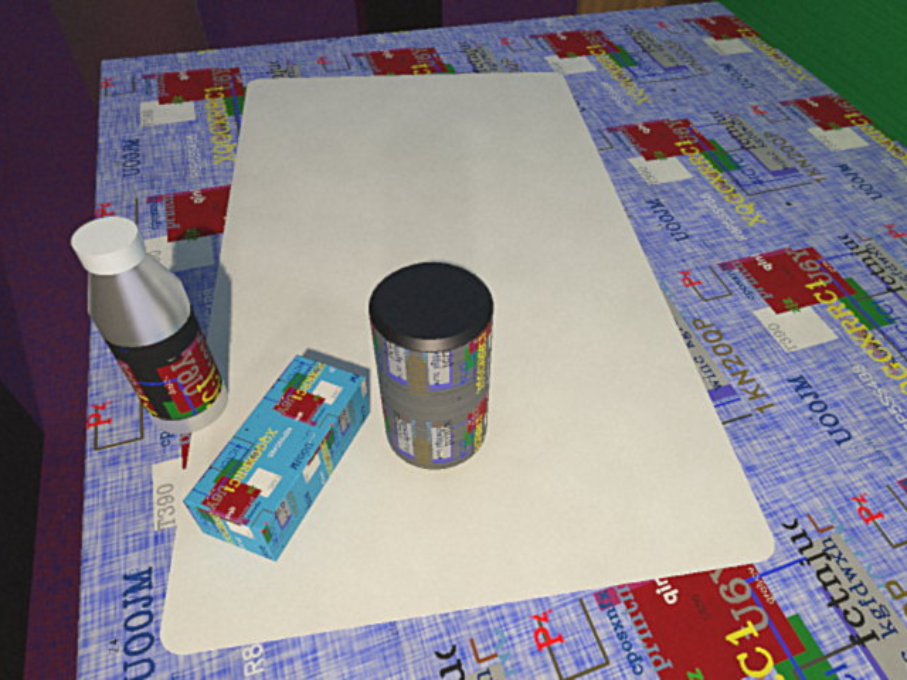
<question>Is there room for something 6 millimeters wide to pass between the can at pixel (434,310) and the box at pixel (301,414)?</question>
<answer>yep</answer>
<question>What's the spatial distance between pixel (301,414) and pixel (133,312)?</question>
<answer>104 millimeters</answer>
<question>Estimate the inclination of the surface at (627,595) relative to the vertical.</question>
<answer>90°</answer>
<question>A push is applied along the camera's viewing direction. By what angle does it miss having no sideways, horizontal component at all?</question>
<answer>41°</answer>
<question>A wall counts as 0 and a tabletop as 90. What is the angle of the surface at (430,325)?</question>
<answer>90°</answer>
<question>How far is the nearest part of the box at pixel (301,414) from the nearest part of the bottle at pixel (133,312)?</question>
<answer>40 millimeters</answer>
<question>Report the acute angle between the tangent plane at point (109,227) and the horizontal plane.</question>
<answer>0°</answer>
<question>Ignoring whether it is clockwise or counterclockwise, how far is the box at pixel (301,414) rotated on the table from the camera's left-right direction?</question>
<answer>67°</answer>
